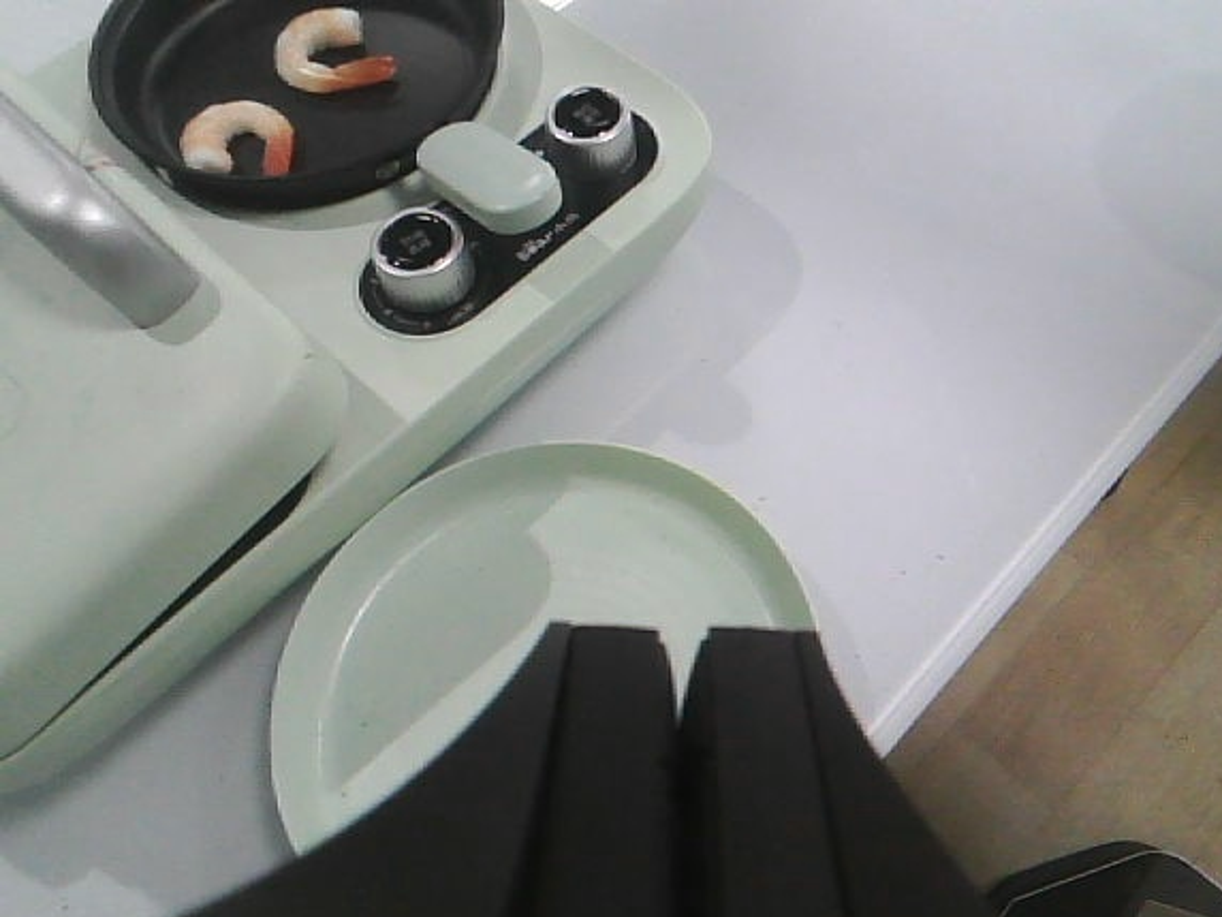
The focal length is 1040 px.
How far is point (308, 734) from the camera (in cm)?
35.2
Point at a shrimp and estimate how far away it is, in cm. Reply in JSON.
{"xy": [310, 41], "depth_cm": 45.0}
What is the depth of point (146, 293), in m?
0.30
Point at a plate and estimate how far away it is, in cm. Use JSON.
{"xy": [520, 539], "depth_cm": 39.0}
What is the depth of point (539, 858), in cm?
7.8
